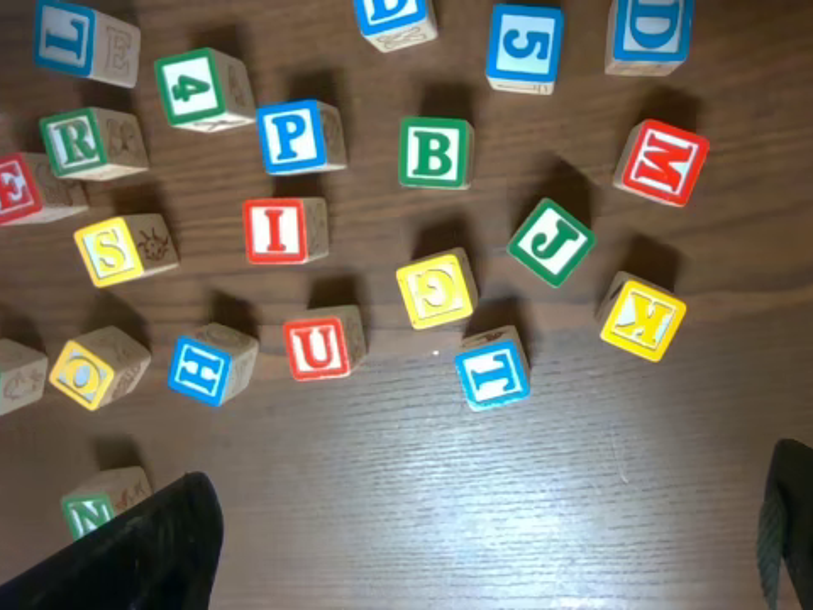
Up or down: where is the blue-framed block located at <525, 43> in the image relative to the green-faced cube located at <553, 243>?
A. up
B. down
A. up
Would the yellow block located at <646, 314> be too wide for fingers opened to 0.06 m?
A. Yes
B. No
B. No
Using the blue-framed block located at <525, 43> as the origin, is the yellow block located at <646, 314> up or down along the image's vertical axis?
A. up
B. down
B. down
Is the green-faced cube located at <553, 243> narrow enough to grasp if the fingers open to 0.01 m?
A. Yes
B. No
B. No
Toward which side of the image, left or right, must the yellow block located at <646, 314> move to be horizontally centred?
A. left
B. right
A. left
